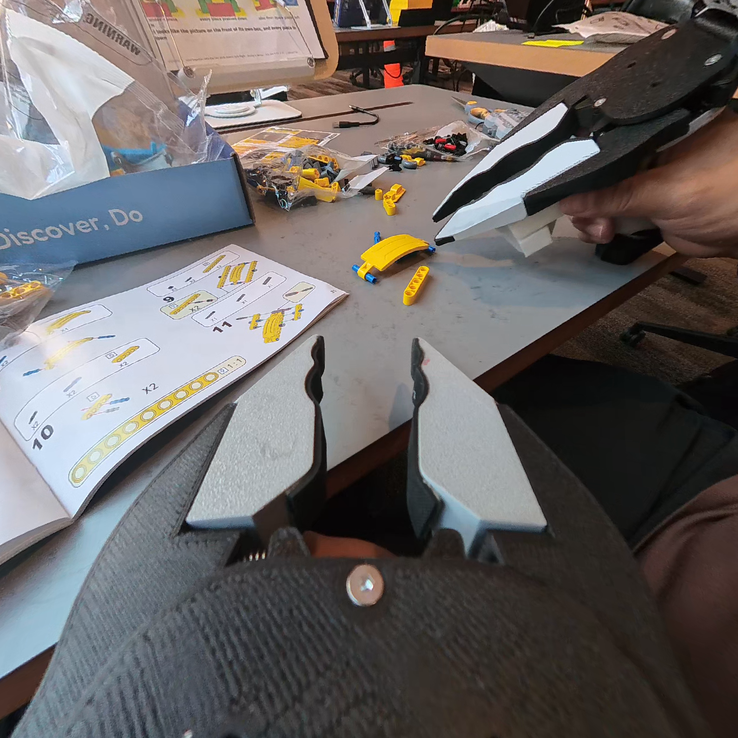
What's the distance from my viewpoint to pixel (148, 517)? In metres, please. 0.063 m.
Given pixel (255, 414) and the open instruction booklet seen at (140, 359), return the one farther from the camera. The open instruction booklet seen at (140, 359).
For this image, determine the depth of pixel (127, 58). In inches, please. 9.3 in.
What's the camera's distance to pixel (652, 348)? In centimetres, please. 108.3 cm.
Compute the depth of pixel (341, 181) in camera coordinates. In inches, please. 13.6 in.
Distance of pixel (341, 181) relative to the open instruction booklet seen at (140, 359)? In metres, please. 0.284 m.
